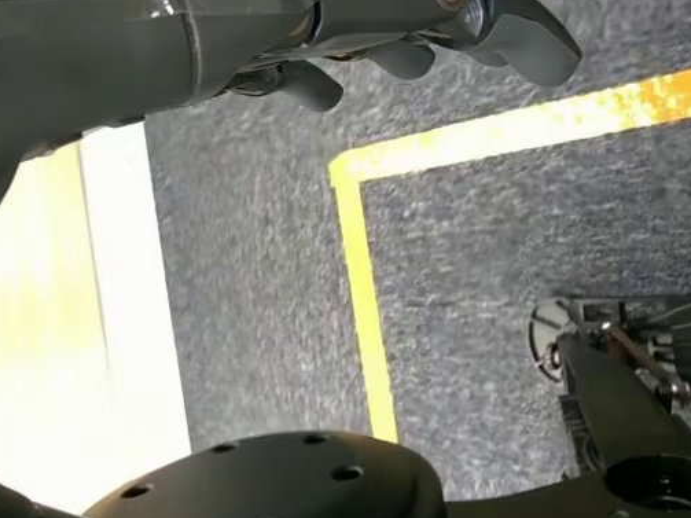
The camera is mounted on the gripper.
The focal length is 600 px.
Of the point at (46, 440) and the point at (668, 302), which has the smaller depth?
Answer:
the point at (668, 302)
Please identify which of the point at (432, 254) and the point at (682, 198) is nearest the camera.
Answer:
the point at (682, 198)
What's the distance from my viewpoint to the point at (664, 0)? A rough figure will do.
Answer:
about 45 cm
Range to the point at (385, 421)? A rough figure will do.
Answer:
about 77 cm
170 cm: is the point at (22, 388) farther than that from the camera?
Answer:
nope
